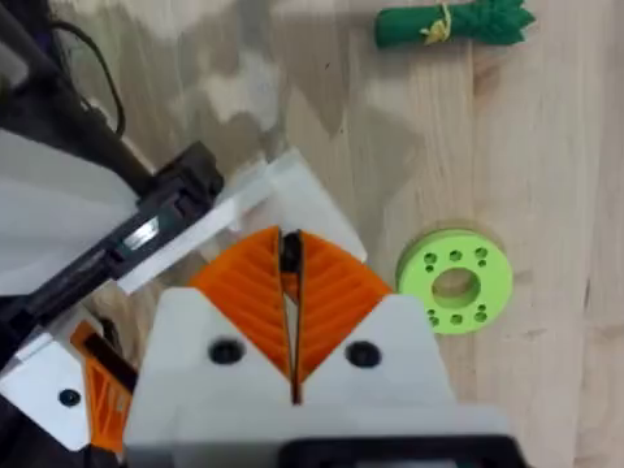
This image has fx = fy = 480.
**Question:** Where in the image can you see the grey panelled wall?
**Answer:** not in frame

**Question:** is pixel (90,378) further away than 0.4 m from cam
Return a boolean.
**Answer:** false

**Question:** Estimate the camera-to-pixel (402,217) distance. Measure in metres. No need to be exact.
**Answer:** 0.38 m

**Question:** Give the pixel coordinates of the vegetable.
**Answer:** (454,25)

